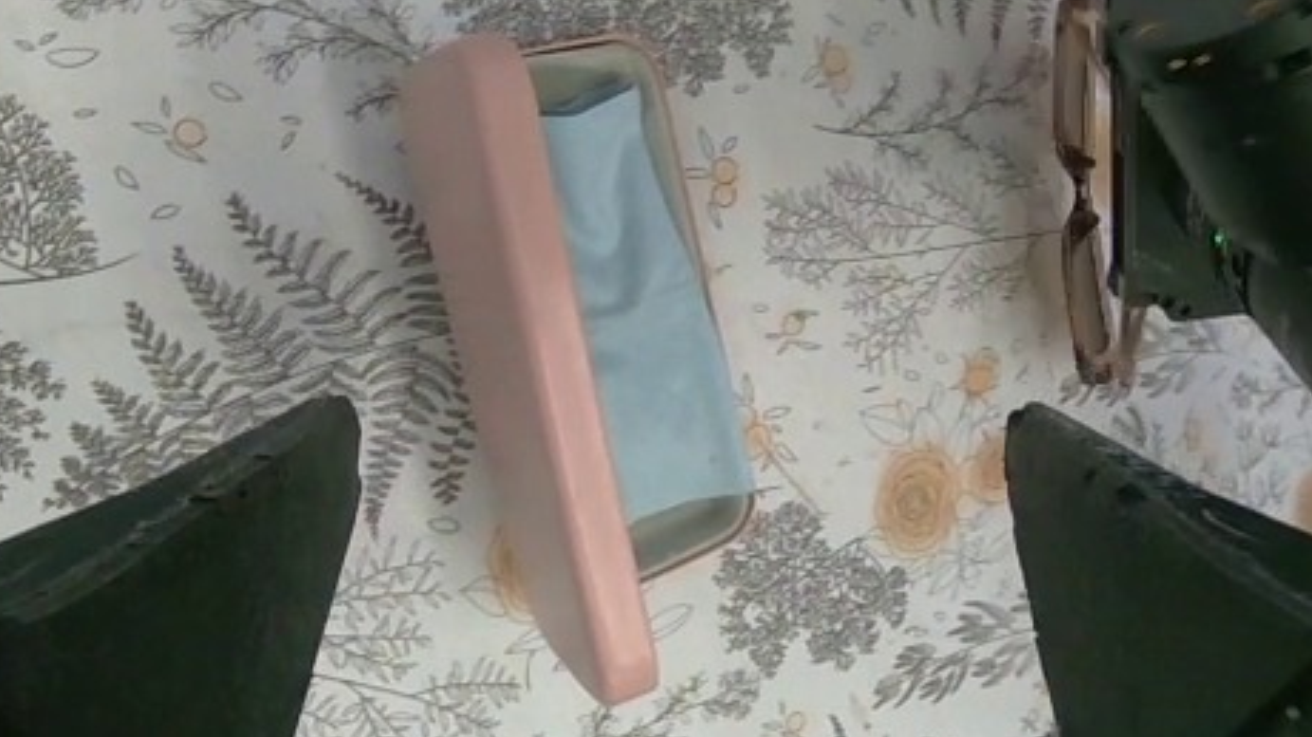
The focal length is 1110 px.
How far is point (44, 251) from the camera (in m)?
0.271
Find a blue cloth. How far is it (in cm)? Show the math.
Location: (658, 354)
Opposite edges: (594, 91), (690, 498)
Apparent size = √((690 - 594)² + (498 - 91)²) = 418 px
Real size ≈ 12.9 cm
Depth = focal length · real size / apparent size = 1110 · 12.9 / 418 = 34.3 cm
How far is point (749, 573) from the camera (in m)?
0.378
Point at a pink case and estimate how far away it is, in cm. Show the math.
Location: (468, 98)
Opposite edges: (516, 44), (657, 657)
Apparent size = √((657 - 516)² + (657 - 44)²) = 629 px
Real size ≈ 14.5 cm
Depth = focal length · real size / apparent size = 1110 · 14.5 / 629 = 25.6 cm
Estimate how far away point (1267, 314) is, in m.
0.244
